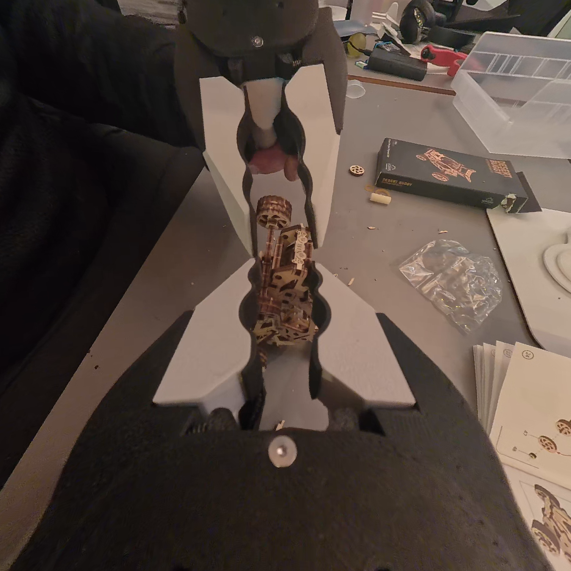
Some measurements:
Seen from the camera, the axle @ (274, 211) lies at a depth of 141 mm.
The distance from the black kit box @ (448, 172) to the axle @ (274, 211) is 307 mm.
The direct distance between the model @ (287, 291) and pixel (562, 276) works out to 327 mm.
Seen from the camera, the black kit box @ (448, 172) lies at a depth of 320 mm.
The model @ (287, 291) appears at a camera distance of 135 mm.
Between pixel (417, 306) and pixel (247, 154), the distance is 208 mm.
